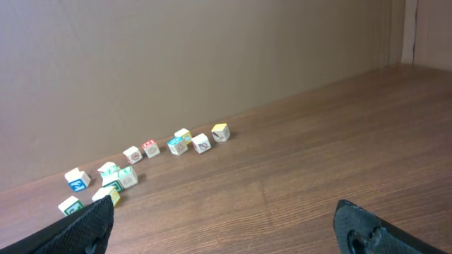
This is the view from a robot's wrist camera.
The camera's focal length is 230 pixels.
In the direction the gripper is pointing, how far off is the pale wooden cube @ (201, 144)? 0.372 metres
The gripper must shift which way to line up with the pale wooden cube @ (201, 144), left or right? left
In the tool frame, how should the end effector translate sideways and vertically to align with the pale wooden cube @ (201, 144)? 0.051 metres left, 0.176 metres down
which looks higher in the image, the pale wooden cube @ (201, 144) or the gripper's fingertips the pale wooden cube @ (201, 144)
